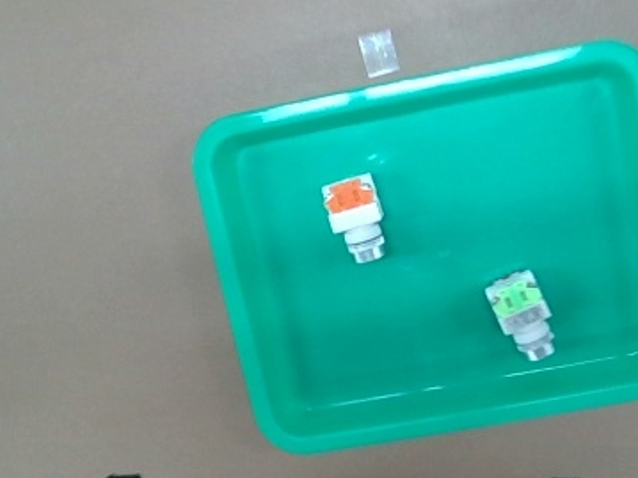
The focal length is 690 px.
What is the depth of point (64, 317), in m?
0.55
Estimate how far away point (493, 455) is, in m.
0.56
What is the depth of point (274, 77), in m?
0.51
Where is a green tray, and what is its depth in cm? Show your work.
Location: (246, 157)
Edge pixels: (416, 79), (485, 425)
Span in pixels = √((485 - 416)² + (425 - 79)²) = 353 px
Actual span ≈ 26.4 cm
Depth = focal length · actual span / span in pixels = 690 · 26.4 / 353 = 51.6 cm
